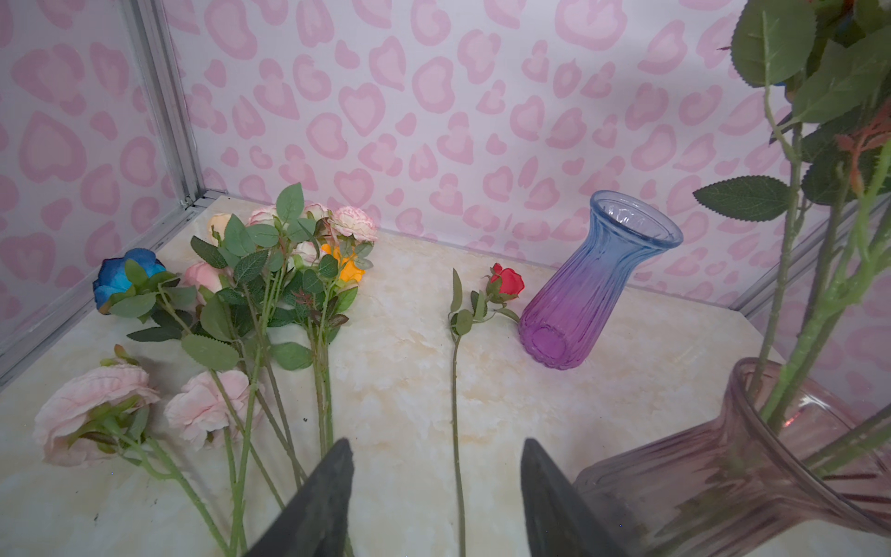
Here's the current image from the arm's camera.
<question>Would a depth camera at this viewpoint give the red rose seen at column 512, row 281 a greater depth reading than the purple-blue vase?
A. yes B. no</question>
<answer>A. yes</answer>
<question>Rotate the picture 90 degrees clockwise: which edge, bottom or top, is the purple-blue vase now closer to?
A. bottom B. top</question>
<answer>A. bottom</answer>
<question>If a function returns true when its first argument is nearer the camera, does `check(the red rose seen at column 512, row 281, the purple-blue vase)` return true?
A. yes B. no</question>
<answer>B. no</answer>
